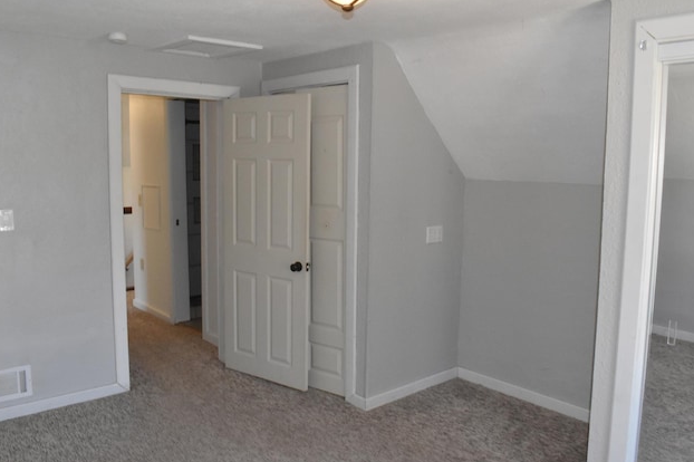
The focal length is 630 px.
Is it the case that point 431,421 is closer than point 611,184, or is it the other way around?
point 611,184

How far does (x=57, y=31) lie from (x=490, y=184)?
9.03 ft

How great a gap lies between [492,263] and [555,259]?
45cm

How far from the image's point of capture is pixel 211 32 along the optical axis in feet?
11.2

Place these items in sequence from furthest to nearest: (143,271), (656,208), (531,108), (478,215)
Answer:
(143,271)
(478,215)
(531,108)
(656,208)

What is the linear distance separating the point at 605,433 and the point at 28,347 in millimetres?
3146

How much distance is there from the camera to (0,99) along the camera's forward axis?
348 cm

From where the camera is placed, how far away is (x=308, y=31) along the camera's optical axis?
3.39 metres

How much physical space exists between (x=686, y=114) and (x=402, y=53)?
167 centimetres

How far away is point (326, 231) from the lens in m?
3.99

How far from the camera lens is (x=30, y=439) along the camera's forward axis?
3.39 metres

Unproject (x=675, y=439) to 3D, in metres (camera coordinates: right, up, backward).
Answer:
(1.37, -0.87, -2.62)

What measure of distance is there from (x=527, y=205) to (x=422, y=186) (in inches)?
26.2

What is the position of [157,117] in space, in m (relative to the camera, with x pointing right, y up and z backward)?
(-1.67, 1.00, -5.53)

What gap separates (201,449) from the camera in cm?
329

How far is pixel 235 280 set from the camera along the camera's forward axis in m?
4.40

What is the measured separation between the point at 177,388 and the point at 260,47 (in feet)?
7.36

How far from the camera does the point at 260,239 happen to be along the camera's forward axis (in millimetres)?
4188

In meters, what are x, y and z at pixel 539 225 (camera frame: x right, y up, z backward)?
(1.19, 0.03, -3.89)

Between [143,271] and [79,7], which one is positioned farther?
[143,271]

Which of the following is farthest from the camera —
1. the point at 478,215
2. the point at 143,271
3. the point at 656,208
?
the point at 143,271

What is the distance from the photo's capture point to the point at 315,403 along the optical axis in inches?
153

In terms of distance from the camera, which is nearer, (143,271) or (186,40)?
(186,40)
